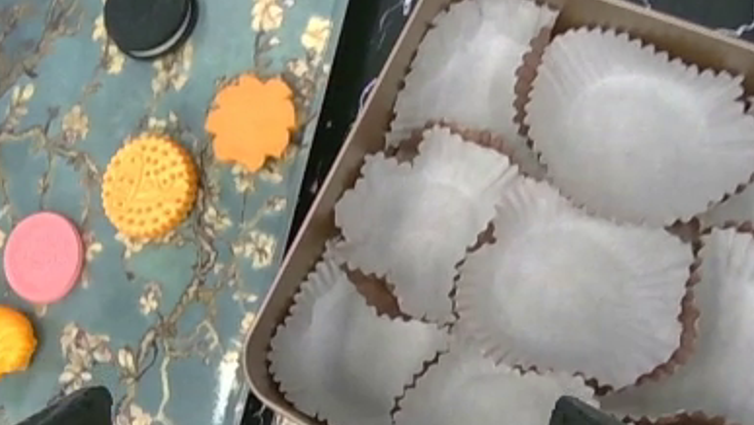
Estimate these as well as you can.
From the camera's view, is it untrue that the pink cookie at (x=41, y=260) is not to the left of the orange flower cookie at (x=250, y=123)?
Yes.
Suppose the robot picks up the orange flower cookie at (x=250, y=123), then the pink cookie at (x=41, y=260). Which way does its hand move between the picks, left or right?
Left.
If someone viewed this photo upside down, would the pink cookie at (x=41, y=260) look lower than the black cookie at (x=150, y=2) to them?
No.
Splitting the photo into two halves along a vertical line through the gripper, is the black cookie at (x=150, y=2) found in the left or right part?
Left.
